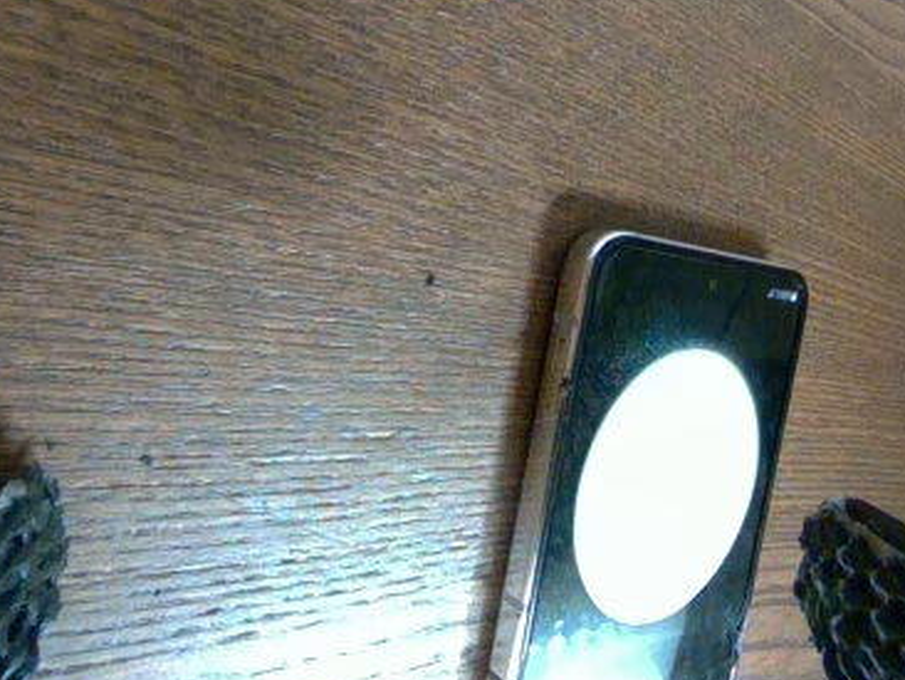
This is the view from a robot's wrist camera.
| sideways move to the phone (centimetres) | right 5 |
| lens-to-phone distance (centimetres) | 15 |
